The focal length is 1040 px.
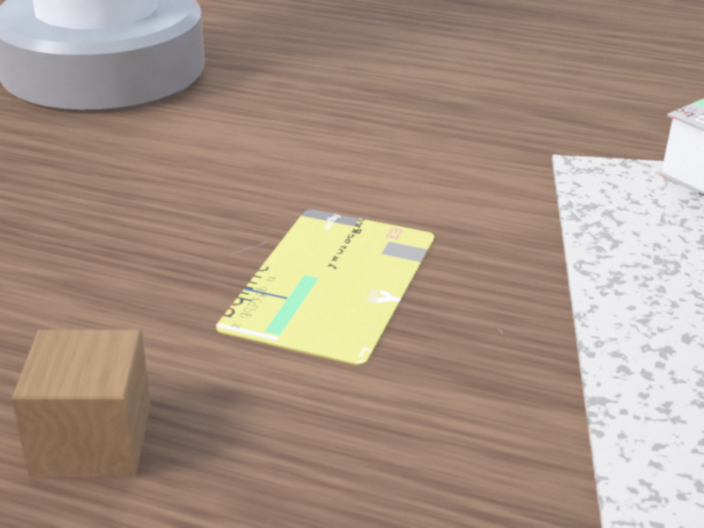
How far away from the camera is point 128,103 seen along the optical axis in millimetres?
489

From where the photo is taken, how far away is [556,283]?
0.379m

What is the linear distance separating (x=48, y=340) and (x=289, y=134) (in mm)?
204

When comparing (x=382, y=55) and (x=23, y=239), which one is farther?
(x=382, y=55)

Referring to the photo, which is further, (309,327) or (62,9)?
(62,9)

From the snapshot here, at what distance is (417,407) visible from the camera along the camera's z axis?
0.322m

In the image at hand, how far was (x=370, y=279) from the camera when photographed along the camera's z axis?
1.240 feet

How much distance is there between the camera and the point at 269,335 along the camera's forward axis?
349 millimetres

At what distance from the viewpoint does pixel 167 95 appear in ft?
1.639

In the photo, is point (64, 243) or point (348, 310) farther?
point (64, 243)

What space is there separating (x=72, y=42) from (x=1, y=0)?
175 millimetres

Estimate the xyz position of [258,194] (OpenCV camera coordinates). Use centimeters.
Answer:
(-3.9, -2.9, 43.0)

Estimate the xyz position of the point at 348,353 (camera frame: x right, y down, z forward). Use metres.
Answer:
(-0.001, 0.029, 0.342)

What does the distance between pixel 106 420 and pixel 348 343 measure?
0.093 metres

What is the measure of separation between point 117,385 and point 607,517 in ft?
0.452

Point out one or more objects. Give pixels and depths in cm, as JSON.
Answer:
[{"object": "cube", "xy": [83, 403], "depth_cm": 27.9}]

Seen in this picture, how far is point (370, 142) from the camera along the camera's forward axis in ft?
1.545

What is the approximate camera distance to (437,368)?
33.8cm
